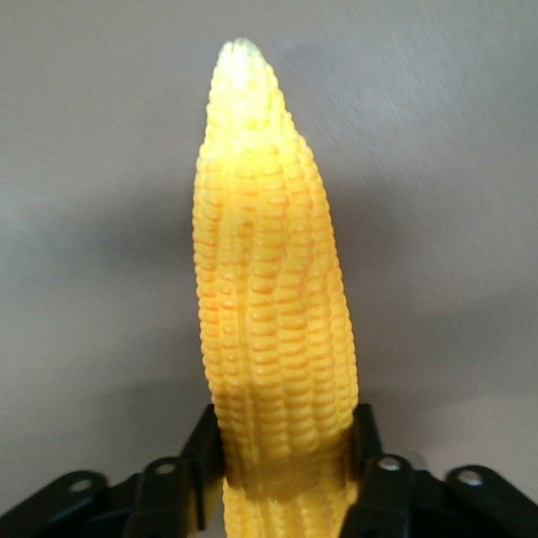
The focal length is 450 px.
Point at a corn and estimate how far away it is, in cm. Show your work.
Pixel: (276, 329)
Endpoints: (199, 297), (342, 282)
Apparent span = sqrt((342 - 199)^2 + (297 - 282)^2) = 144 px
Actual span: about 4.5 cm
Distance from the camera = focal length * actual span / apparent span = 450 * 4.5 / 144 = 14.1 cm
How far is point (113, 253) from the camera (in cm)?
15.7
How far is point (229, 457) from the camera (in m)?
0.139
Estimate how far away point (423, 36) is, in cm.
14.3
